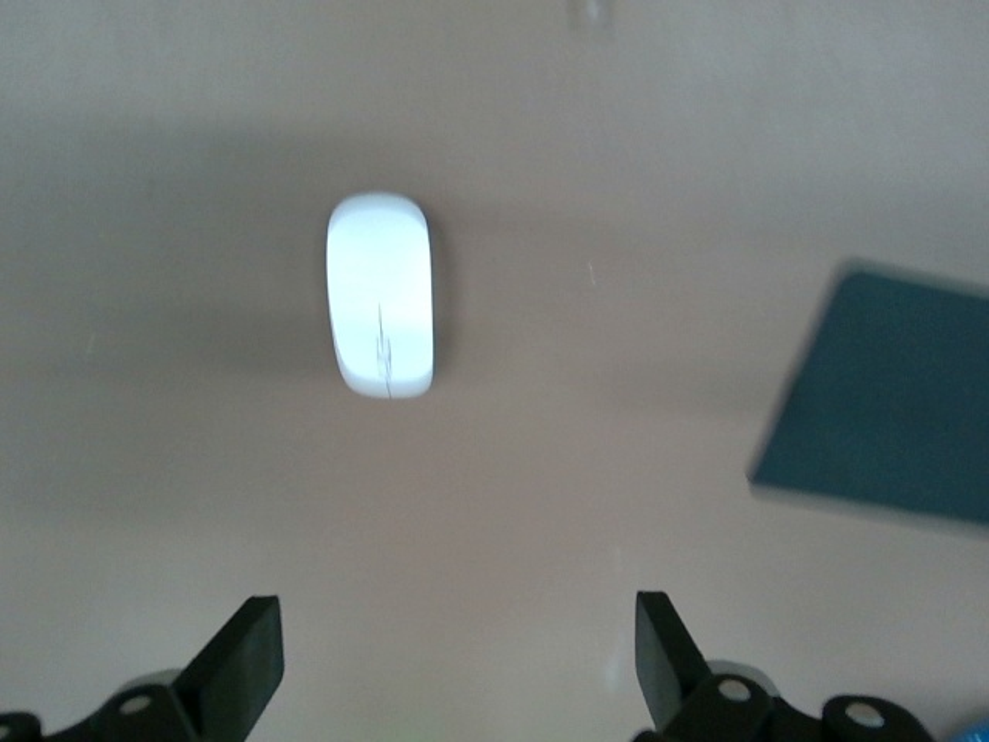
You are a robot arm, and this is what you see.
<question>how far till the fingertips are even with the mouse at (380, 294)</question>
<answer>About 177 mm</answer>
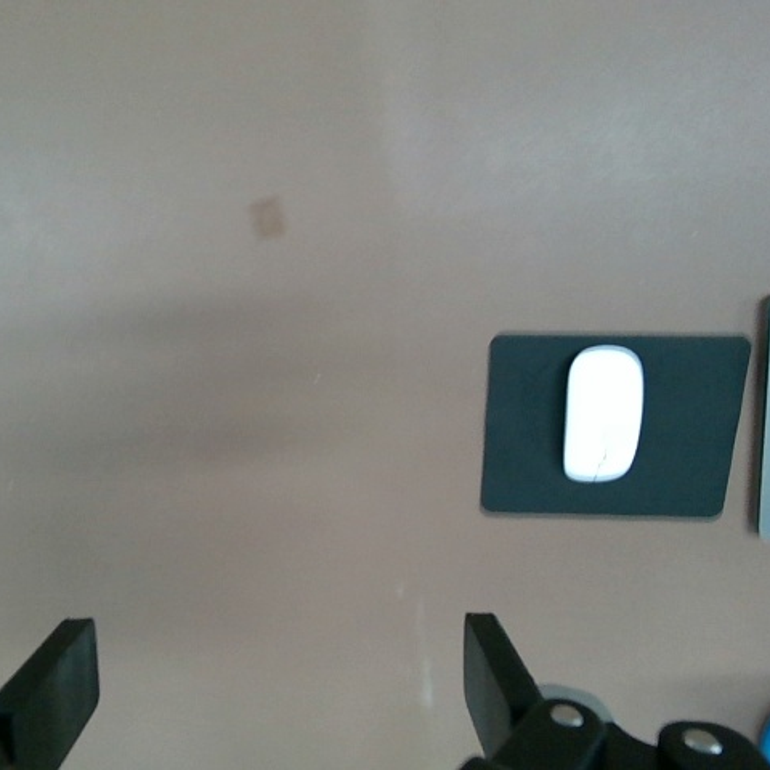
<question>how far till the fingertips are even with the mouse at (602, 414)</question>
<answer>About 342 mm</answer>
